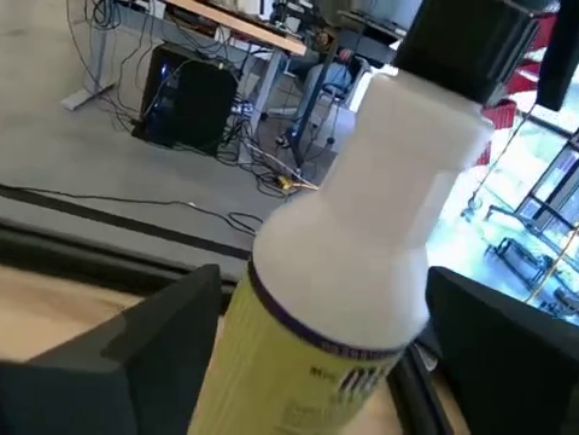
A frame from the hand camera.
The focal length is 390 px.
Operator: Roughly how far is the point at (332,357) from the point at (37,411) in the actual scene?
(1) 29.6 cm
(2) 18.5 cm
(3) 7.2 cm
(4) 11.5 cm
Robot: 3
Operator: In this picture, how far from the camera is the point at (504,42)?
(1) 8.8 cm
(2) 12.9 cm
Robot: 1
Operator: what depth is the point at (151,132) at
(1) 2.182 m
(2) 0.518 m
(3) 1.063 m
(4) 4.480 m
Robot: 1
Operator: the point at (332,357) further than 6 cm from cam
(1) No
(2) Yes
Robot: 2
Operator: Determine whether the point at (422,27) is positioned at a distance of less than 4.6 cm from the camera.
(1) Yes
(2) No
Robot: 2
